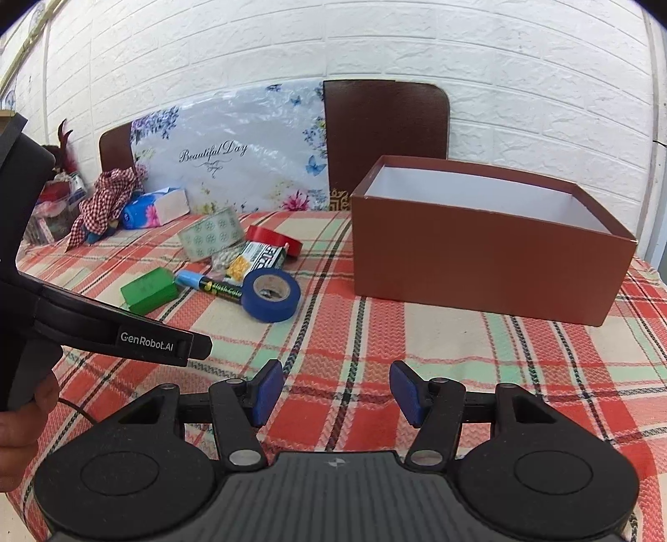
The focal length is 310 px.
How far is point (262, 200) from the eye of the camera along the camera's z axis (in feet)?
1.862

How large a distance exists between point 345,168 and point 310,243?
0.177m

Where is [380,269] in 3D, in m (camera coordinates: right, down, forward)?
(0.039, -0.021, 0.284)

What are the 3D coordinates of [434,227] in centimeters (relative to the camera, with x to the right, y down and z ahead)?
(7.8, -5.3, 24.1)

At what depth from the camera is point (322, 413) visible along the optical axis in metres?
0.193

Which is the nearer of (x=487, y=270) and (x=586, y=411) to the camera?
(x=586, y=411)

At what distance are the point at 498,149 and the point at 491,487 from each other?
0.557 meters

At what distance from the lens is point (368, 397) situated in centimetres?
20.3

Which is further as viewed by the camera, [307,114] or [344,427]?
[307,114]

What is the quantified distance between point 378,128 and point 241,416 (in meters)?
0.501

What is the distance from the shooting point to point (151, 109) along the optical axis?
0.521m

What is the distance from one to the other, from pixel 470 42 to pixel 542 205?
30.8cm

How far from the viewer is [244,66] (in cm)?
45.3

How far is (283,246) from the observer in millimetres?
347

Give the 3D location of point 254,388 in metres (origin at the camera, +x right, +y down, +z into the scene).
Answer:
(-0.028, 0.031, 0.095)

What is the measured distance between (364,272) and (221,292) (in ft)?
0.490

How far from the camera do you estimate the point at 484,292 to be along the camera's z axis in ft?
0.866

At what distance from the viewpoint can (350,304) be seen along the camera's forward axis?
11.76 inches

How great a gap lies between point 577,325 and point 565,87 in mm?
441

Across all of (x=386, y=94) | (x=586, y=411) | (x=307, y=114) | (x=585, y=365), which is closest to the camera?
(x=586, y=411)

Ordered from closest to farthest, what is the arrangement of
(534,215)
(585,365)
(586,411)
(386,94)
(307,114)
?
1. (586,411)
2. (585,365)
3. (534,215)
4. (386,94)
5. (307,114)

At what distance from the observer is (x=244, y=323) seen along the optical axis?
0.278 meters
